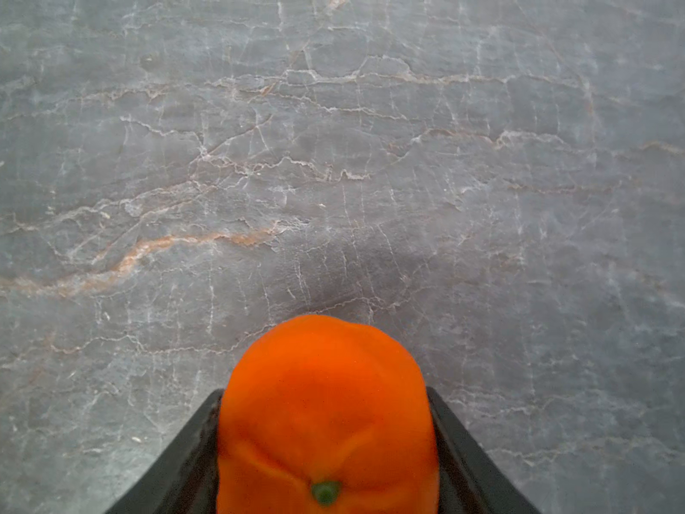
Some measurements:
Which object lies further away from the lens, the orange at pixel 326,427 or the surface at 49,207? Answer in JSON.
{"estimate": "surface at 49,207"}

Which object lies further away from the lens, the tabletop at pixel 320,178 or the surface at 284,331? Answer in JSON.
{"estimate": "tabletop at pixel 320,178"}

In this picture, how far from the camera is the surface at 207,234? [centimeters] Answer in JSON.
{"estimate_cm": 14.9}

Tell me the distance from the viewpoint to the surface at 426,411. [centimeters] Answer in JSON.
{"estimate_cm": 8.1}

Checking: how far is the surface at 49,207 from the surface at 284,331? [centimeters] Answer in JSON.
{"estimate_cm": 16.3}

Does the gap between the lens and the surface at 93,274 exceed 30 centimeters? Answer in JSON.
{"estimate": false}

